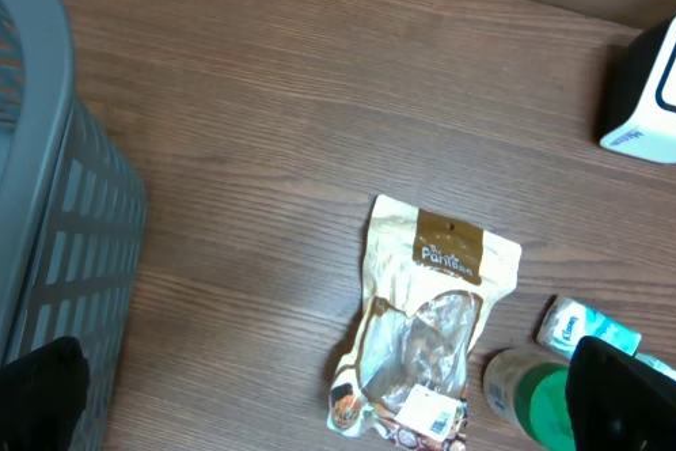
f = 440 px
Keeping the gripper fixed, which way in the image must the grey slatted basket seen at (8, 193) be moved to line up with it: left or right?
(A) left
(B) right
(B) right
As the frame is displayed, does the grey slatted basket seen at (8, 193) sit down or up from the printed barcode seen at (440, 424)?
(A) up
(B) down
(A) up
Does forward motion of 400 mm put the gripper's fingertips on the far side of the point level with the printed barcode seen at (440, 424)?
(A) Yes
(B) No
(A) Yes
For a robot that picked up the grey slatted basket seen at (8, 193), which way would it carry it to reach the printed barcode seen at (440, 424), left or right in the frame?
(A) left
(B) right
(B) right
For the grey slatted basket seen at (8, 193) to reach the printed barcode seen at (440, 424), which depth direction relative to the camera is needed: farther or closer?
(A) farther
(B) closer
(A) farther
